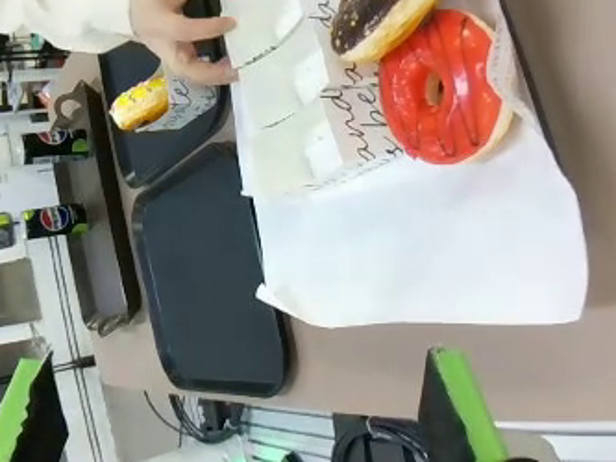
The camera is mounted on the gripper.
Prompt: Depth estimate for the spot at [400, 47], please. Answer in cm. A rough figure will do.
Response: approx. 39cm

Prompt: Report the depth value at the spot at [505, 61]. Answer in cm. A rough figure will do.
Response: approx. 33cm

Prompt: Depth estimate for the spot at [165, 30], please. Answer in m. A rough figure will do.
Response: approx. 0.56m

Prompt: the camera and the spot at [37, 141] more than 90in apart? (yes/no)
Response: no

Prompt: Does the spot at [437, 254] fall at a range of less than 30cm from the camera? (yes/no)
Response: no

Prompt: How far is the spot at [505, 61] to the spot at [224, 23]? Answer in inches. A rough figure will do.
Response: approx. 12in

